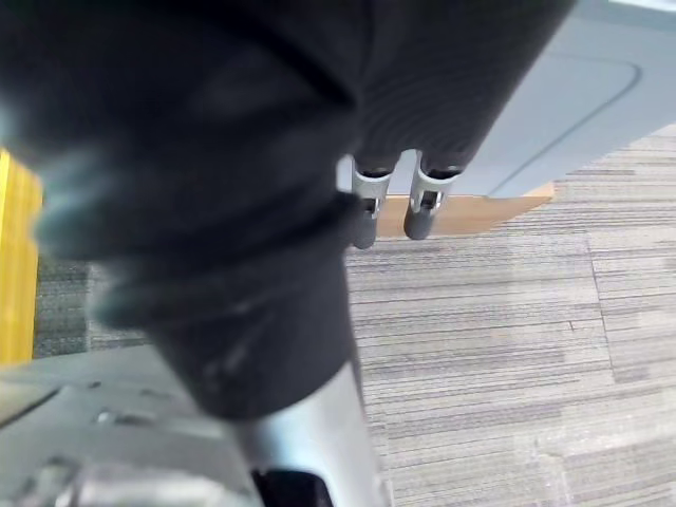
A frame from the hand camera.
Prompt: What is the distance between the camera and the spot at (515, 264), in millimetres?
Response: 661

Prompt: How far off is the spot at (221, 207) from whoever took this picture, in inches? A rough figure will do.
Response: 3

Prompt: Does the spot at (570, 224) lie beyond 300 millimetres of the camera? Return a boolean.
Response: True

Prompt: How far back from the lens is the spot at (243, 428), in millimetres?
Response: 94

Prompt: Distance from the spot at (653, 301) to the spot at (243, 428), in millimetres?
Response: 934

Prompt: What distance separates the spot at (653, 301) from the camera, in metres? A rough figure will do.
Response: 0.69

